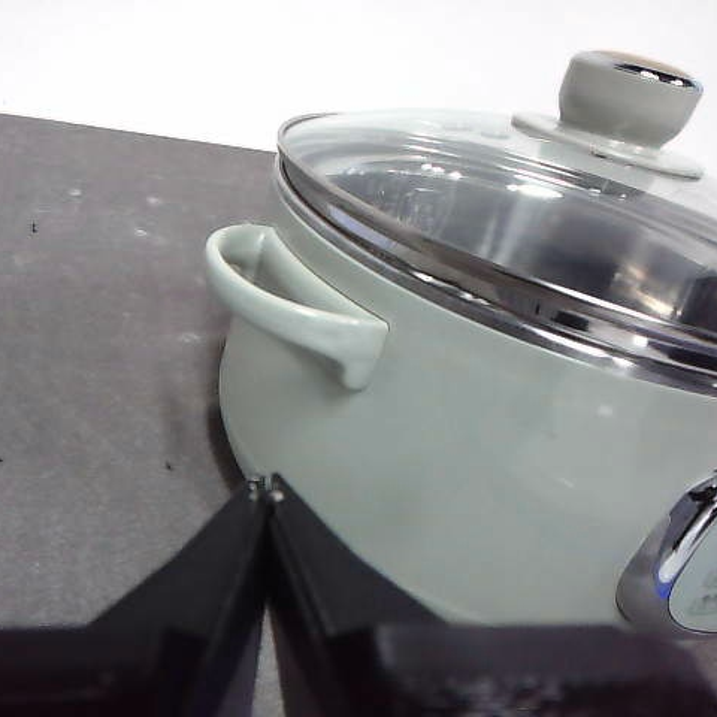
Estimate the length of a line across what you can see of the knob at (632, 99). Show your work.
Actual size ≈ 4.4 cm
Edges: (563, 80), (689, 115)
Size in pixels = √((689 - 563)² + (115 - 80)²) = 131 px
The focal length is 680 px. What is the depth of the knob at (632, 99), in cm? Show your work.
Distance = focal length · actual size / size in pixels = 680 · 4.4 / 131 = 22.8 cm
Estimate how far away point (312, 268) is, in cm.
22.9
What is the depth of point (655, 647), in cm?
5.5
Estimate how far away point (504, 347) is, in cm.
18.9
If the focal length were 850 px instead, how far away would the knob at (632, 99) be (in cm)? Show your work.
Distance = focal length · actual size / size in pixels = 850 · 4.4 / 131 = 28.5 cm
